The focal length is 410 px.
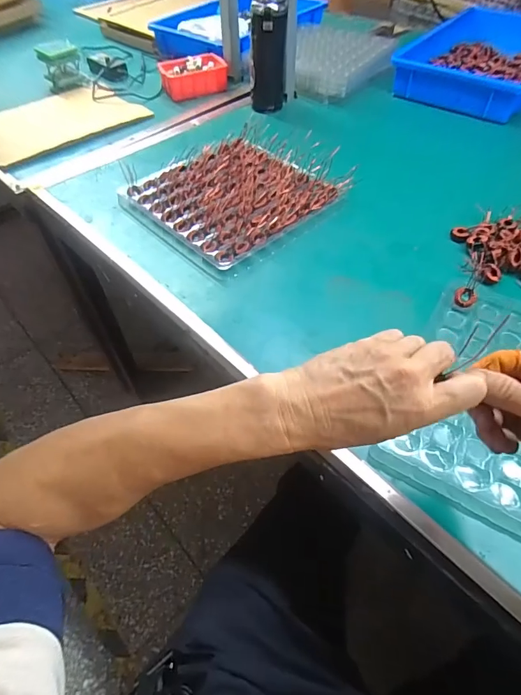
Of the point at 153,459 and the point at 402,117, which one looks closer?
the point at 153,459

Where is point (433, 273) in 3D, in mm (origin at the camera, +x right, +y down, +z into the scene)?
(243, -105, 576)

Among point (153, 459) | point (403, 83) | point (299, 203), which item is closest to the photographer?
point (153, 459)

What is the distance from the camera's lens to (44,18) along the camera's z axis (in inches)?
53.14

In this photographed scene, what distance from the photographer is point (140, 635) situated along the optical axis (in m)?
0.902

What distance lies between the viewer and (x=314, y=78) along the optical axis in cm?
93.4

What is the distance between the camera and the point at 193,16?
1128 mm

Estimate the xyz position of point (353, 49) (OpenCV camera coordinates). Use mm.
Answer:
(228, -732, 1003)

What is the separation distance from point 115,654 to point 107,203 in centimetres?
94.1

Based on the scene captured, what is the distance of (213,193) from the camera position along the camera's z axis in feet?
2.272

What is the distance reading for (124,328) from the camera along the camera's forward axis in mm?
1159

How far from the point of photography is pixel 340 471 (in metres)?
0.415

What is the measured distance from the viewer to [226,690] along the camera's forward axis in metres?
0.400

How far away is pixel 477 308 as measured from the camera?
20.88 inches

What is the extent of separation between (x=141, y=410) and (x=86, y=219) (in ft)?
1.707

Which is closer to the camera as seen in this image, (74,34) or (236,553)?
(236,553)

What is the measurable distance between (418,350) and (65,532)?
26.6 centimetres

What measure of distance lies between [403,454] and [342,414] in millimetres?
190

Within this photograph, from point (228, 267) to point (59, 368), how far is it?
3.306 ft

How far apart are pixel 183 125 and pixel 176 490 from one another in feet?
2.975

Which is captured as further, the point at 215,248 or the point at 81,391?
the point at 81,391

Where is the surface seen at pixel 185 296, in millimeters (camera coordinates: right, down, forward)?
(-104, -71, 561)

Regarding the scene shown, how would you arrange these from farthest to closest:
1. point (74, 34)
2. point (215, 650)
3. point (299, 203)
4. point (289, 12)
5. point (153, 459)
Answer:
point (74, 34), point (289, 12), point (299, 203), point (215, 650), point (153, 459)
